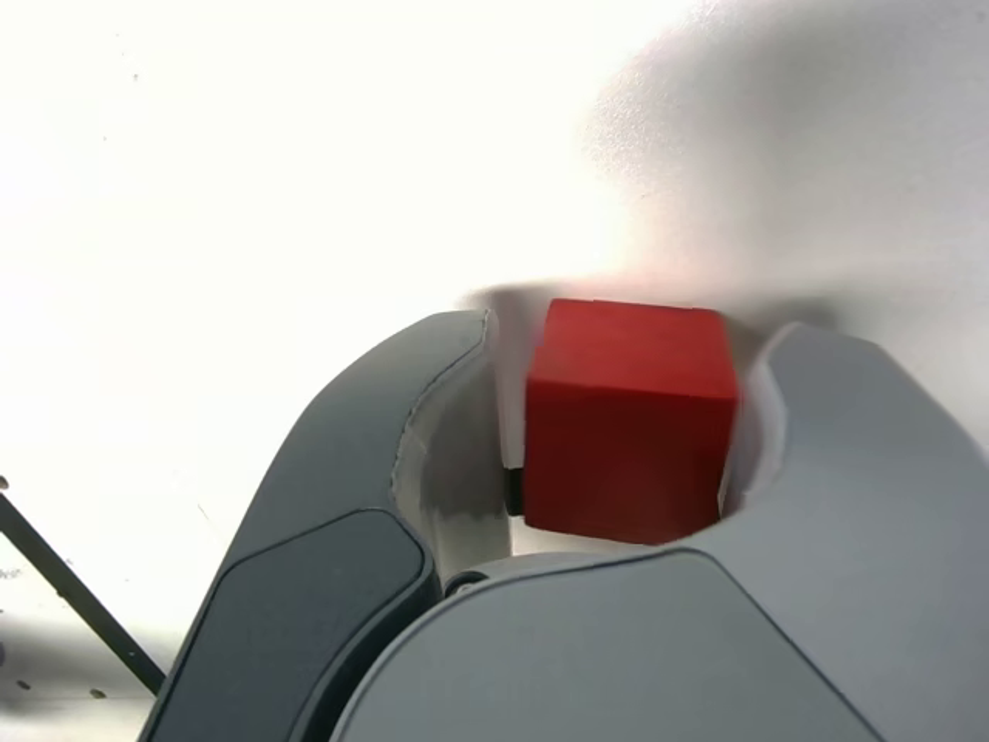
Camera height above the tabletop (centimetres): 14.1
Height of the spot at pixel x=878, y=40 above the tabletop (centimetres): 0.0
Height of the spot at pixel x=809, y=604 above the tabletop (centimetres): 9.9
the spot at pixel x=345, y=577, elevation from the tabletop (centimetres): 9.8
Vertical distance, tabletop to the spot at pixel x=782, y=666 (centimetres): 10.6
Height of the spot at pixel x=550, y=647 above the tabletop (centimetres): 10.6
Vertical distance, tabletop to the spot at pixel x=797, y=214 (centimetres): 0.0
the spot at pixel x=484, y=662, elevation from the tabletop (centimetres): 10.9
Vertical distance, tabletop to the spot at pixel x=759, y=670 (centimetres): 10.6
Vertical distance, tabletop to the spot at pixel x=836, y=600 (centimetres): 9.8
